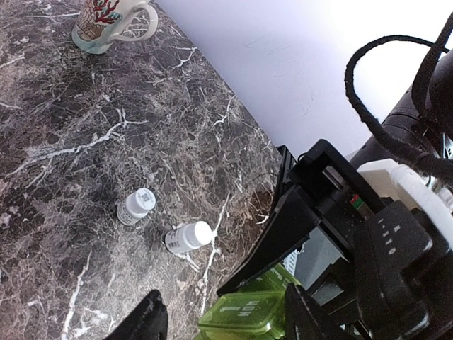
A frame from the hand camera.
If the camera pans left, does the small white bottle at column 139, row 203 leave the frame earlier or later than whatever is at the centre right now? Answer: later
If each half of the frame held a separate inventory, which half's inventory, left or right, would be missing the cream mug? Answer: right
